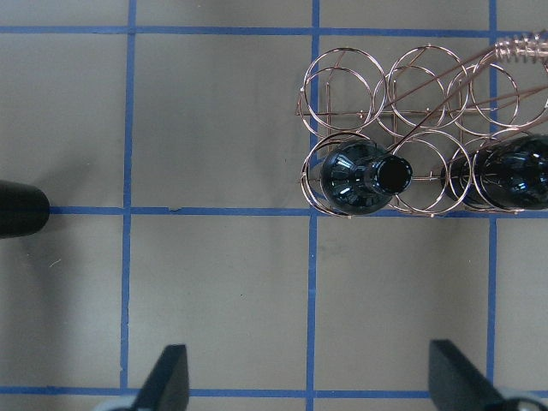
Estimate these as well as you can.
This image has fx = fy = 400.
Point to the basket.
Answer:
[411, 94]
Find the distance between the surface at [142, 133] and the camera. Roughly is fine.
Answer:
52 centimeters or so.
